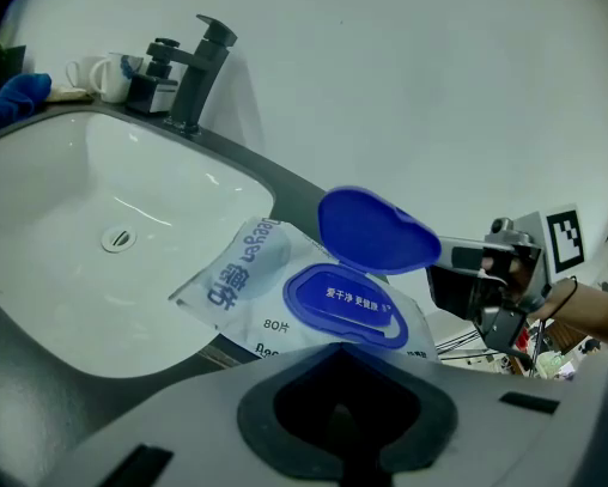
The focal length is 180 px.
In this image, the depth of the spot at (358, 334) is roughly 0.110 metres.
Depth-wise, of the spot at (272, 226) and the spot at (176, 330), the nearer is the spot at (176, 330).
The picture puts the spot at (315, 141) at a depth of 0.331 metres.
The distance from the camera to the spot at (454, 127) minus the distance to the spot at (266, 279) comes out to 0.160 metres.
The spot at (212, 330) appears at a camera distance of 0.089 metres.
